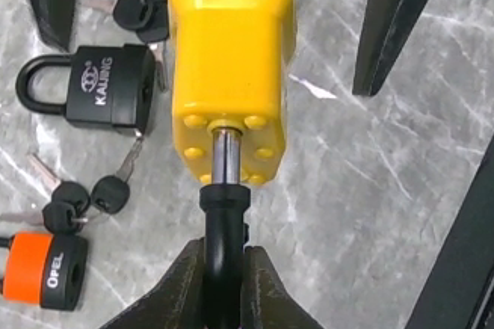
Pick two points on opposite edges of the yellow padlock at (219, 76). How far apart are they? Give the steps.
True size ≈ 2.3 cm
Edges: (174, 76), (284, 76)
Size in pixels = 284 − 174 = 110 px
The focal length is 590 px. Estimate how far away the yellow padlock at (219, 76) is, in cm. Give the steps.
Depth = focal length × true size / size in pixels = 590 × 2.3 / 110 = 12.3 cm
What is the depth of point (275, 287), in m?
0.113
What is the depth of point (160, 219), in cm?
37.8
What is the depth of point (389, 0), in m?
0.133
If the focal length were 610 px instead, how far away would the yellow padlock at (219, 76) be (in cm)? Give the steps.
Depth = focal length × true size / size in pixels = 610 × 2.3 / 110 = 12.8 cm
